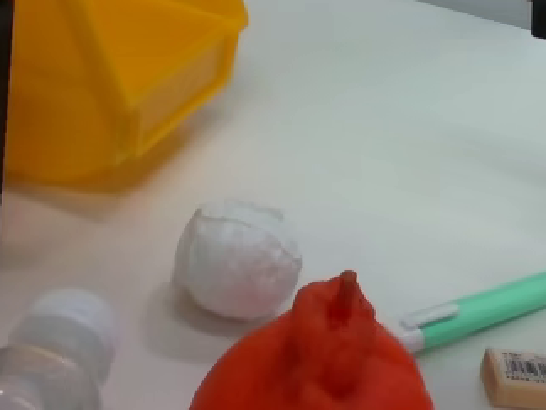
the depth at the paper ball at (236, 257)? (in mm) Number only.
395
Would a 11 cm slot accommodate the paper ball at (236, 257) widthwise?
Yes.
